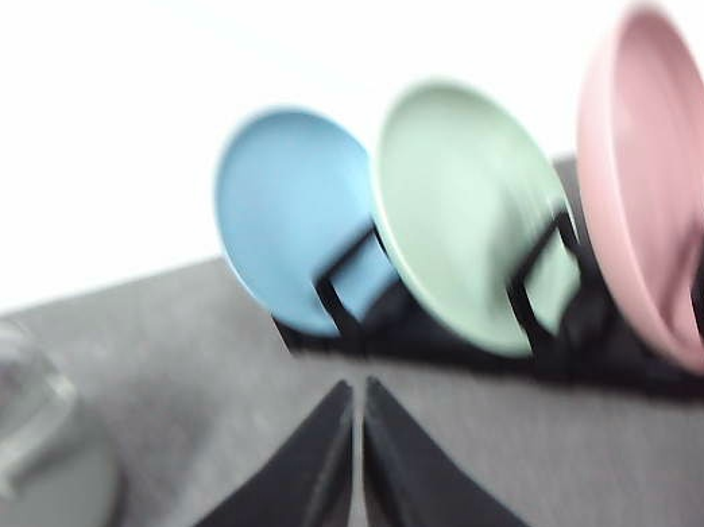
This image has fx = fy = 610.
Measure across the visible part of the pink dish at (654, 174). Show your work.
True size ≈ 18.7 cm
Edge pixels: (630, 11), (681, 366)
Size in pixels = √((681 - 630)² + (366 - 11)²) = 359 px
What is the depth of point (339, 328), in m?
0.506
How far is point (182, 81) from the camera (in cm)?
76.5
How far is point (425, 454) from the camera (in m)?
0.093
